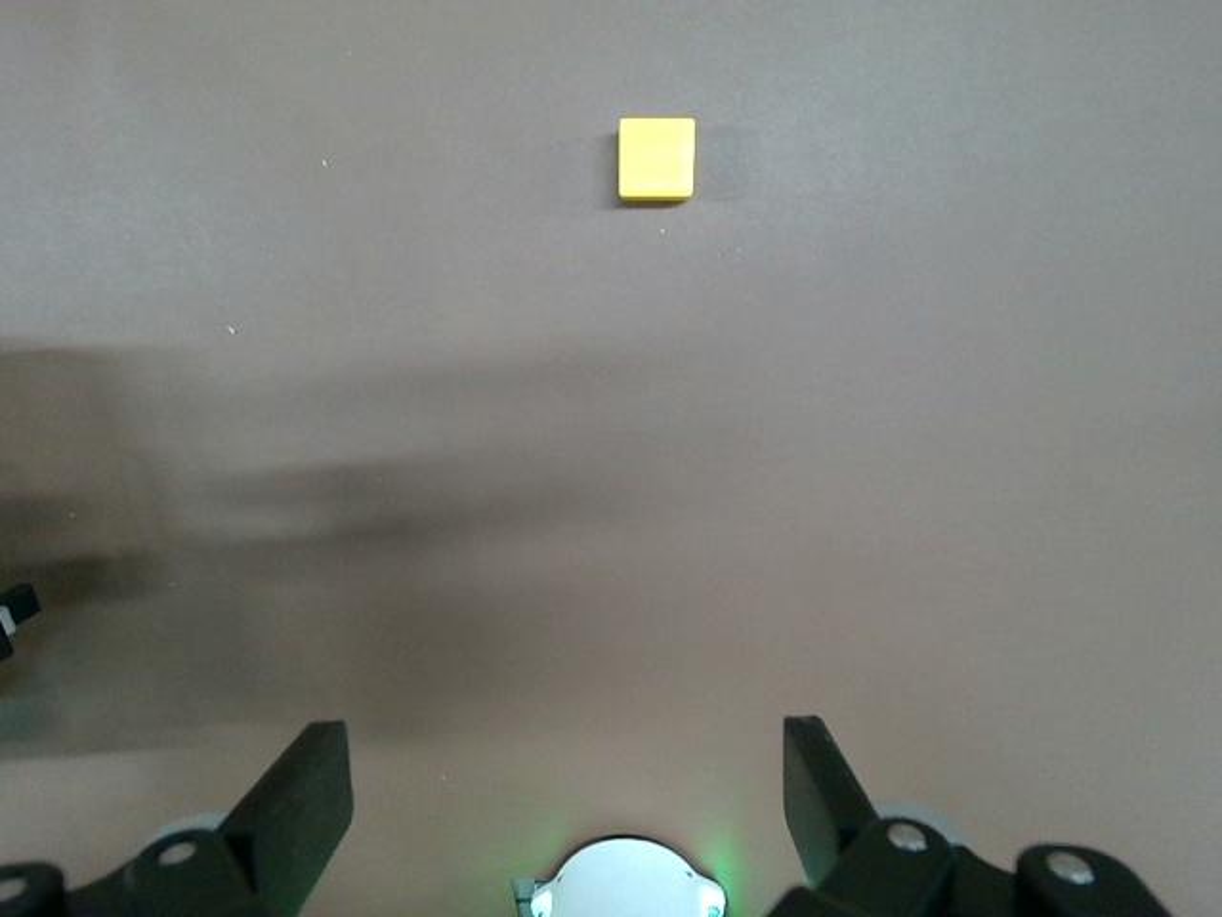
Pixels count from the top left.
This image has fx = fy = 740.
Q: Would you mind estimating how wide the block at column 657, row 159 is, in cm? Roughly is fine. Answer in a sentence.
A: For the block at column 657, row 159, the width is 5cm.
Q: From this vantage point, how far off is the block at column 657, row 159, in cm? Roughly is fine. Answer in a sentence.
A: Relative to the camera, the block at column 657, row 159 sits at a depth of 50cm.
